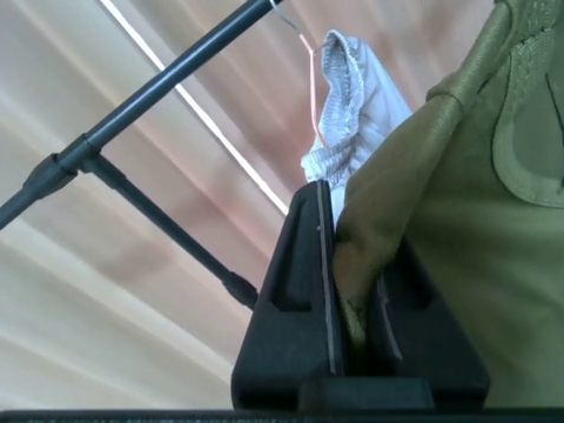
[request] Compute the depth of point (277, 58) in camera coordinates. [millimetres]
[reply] 650 mm, roughly.
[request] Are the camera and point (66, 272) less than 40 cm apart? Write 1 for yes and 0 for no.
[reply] 0
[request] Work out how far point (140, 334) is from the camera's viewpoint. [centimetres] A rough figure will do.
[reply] The depth is 89 cm.
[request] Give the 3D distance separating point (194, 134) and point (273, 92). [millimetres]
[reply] 159 mm or so.
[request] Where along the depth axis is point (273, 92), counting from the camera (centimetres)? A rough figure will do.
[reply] It's roughly 68 cm from the lens.
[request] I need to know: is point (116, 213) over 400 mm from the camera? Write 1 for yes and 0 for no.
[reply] 1
